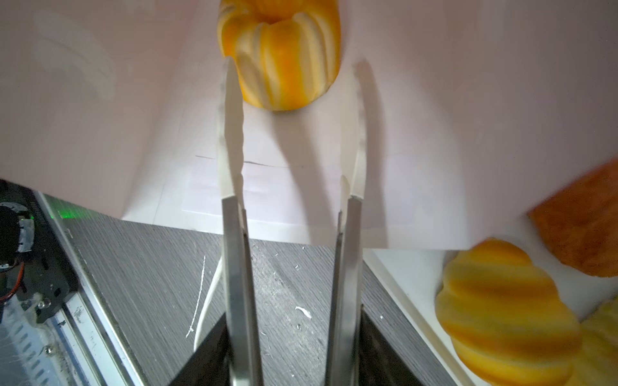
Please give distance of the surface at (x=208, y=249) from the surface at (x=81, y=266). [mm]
About 162 millimeters.
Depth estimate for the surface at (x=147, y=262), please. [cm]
About 23 centimeters.
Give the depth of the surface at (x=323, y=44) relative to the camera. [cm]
About 14 centimeters.
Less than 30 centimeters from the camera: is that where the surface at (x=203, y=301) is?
Yep.
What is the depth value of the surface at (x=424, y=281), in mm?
About 174 millimeters.
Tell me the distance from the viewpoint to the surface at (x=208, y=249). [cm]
About 22 centimeters.
